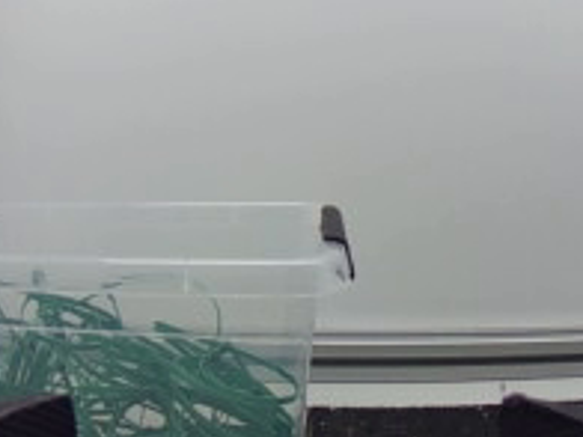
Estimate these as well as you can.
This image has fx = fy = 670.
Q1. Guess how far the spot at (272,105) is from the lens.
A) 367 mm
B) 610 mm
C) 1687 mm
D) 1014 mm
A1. B

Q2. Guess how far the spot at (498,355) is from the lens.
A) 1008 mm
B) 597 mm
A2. B

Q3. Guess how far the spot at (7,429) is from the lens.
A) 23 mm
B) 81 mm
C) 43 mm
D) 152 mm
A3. B

